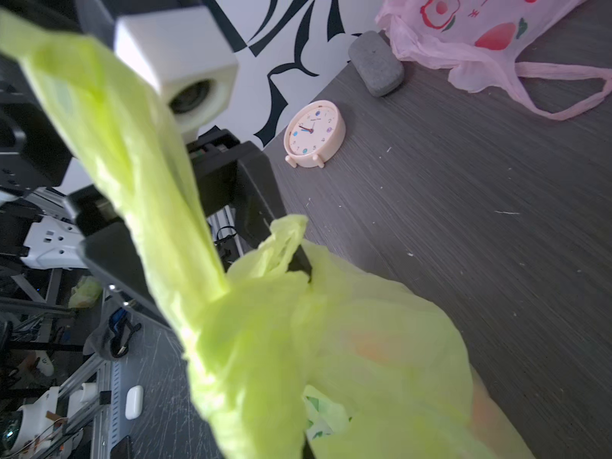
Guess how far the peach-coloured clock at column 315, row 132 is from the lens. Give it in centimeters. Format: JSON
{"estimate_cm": 51}
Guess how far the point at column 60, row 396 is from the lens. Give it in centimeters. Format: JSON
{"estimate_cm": 68}
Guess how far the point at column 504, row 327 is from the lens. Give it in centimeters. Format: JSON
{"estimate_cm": 31}
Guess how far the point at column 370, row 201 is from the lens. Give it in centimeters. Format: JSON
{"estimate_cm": 44}
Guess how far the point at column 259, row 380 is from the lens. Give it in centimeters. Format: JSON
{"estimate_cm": 6}
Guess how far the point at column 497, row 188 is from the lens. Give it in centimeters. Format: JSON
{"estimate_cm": 35}
